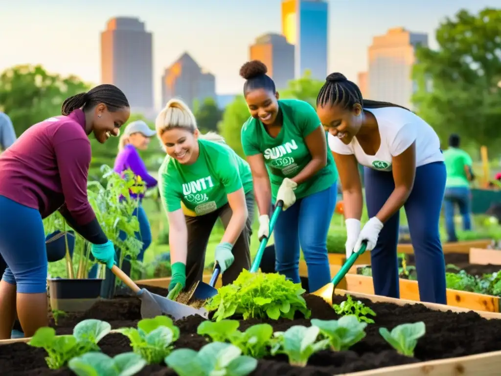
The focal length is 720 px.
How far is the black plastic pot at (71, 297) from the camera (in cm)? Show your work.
Endpoints: (49, 295), (99, 295)
True span ≈ 31.2 cm
Apparent span = 99 - 49 = 50 px
Distance from the camera = focal length × true span / apparent span = 720 × 31.2 / 50 = 449.3 cm
